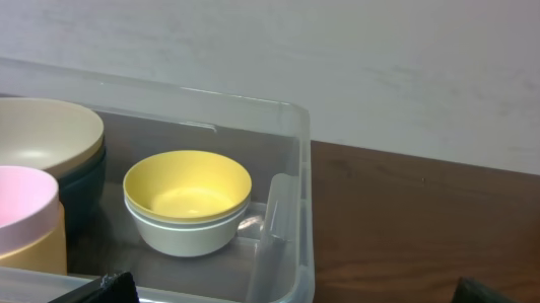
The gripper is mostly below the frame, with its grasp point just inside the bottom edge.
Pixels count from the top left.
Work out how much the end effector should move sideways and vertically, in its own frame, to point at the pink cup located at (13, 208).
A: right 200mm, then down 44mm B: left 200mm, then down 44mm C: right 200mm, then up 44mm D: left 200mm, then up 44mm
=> B
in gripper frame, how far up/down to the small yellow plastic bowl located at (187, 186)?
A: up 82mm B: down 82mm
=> B
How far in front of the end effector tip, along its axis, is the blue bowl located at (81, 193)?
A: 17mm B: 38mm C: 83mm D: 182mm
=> D
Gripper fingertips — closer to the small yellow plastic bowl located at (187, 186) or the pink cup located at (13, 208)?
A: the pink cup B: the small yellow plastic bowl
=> A
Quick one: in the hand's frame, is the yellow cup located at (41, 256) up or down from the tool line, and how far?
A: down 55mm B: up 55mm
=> A
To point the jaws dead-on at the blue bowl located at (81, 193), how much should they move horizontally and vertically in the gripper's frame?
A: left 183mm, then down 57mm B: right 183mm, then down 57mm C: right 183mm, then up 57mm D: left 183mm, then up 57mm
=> A
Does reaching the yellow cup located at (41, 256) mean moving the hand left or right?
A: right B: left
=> B
